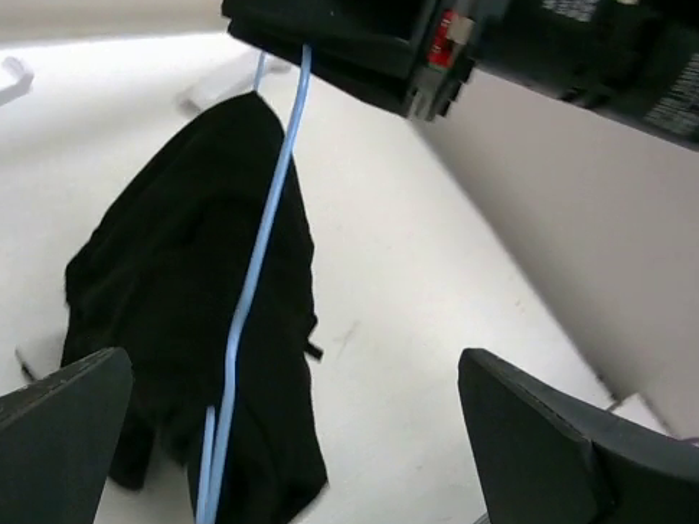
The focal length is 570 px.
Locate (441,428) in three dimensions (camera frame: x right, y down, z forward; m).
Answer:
(0.099, 0.180, 0.603)

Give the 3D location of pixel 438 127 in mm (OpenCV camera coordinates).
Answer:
(135, -204, 882)

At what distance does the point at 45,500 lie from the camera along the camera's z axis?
3.83 inches

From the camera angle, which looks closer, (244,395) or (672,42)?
(672,42)

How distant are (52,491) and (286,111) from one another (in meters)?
0.71

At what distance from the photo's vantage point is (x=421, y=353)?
2.120 feet

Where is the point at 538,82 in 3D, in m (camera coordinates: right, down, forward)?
(0.078, -0.074, 0.243)

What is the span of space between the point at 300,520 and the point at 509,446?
0.43 m

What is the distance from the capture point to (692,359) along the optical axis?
69.4cm

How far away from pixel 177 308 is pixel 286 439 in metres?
0.10

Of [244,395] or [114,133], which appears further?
[114,133]

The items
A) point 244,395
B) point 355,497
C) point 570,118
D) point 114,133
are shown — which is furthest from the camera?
point 570,118

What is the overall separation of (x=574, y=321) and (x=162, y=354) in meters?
0.65

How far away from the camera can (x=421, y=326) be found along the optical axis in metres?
0.67

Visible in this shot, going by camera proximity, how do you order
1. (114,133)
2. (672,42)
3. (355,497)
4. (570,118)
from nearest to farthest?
(672,42) → (355,497) → (114,133) → (570,118)

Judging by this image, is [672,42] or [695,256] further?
[695,256]

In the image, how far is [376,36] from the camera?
0.22 metres

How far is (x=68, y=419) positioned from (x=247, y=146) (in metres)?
0.26

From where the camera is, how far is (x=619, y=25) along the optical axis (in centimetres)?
21.9

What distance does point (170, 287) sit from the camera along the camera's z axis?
31.7cm

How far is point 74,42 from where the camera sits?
67.6cm

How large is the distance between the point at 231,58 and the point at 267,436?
1.998 ft

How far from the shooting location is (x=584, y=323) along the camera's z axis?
789mm
